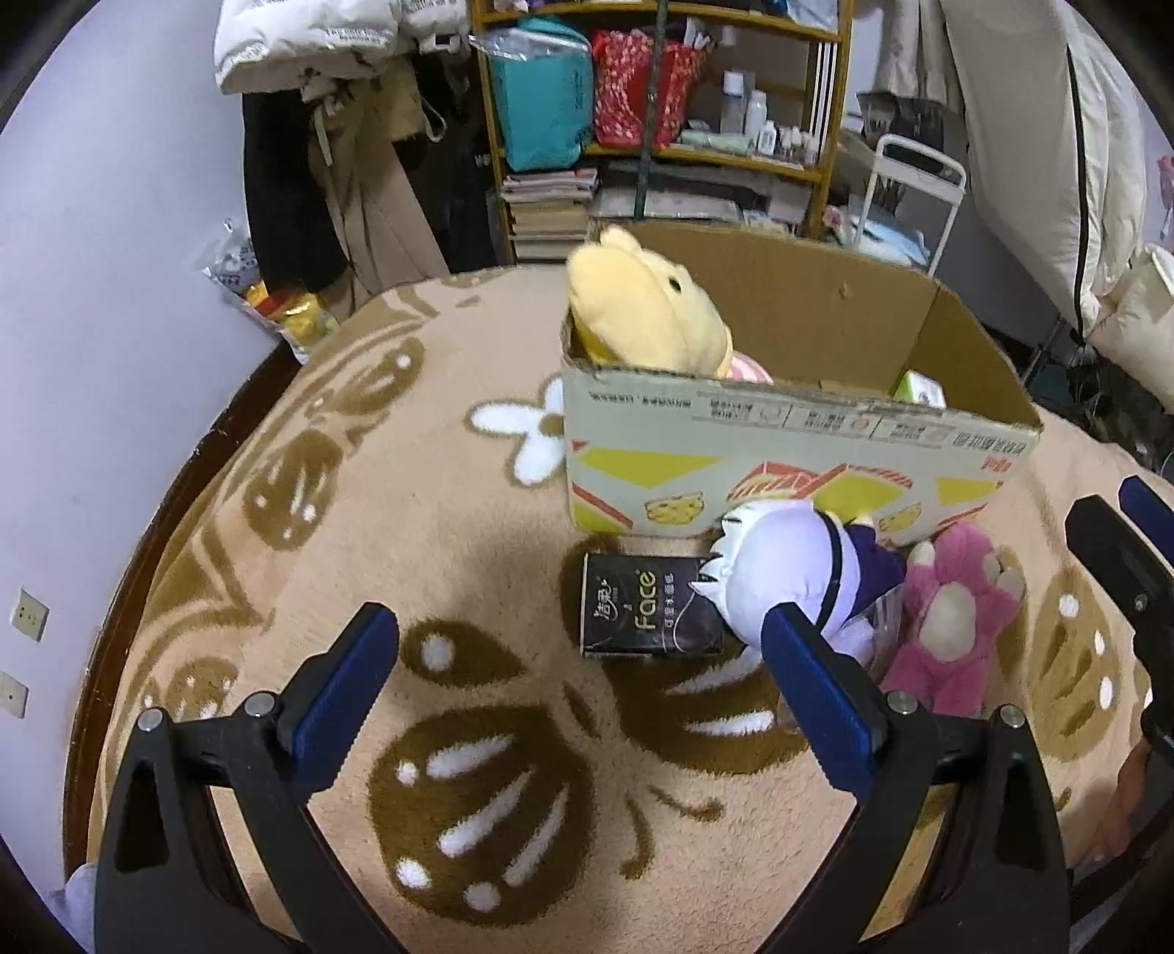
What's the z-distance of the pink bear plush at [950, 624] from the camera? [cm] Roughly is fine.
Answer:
The camera is 16 centimetres from the pink bear plush at [950, 624].
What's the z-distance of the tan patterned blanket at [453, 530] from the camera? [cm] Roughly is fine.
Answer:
The camera is 24 centimetres from the tan patterned blanket at [453, 530].
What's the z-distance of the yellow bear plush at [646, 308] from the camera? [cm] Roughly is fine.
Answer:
The camera is 14 centimetres from the yellow bear plush at [646, 308].
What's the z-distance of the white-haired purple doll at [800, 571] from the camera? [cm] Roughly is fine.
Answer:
The camera is 17 centimetres from the white-haired purple doll at [800, 571].
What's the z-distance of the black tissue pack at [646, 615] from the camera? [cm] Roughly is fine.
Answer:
The camera is 19 centimetres from the black tissue pack at [646, 615].
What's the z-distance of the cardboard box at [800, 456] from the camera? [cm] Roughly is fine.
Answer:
The camera is 17 centimetres from the cardboard box at [800, 456].
